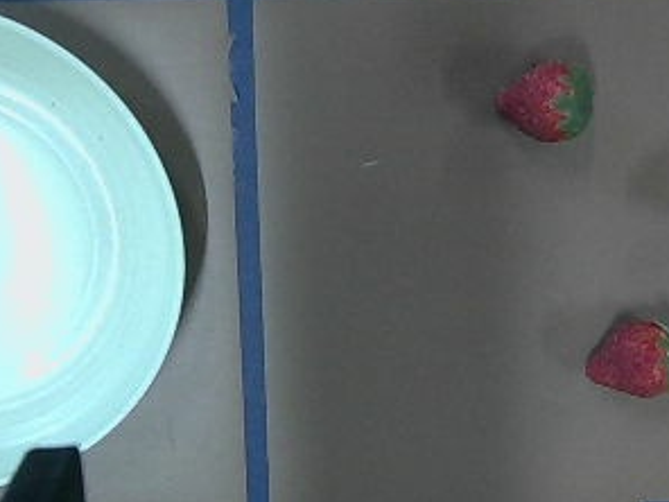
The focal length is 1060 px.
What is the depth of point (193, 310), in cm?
44.7
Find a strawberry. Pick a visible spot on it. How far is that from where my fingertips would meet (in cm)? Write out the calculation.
Where the fingertips would meet: pixel (400, 474), depth: about 15.9 cm
Strawberry: pixel (548, 102), depth: about 40.7 cm
Ahead = object depth - fingertip depth = 40.7 - 15.9 = 24.8 cm
Right of the fingertips: about 7.5 cm
Down from the fingertips: about -8.3 cm
Distance = sqrt(ahead^2 + right^2 + down^2) = sqrt(24.8^2 + 7.5^2 + (-8.3)^2) = 27.2 cm
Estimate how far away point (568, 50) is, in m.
0.425
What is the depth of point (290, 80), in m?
0.424
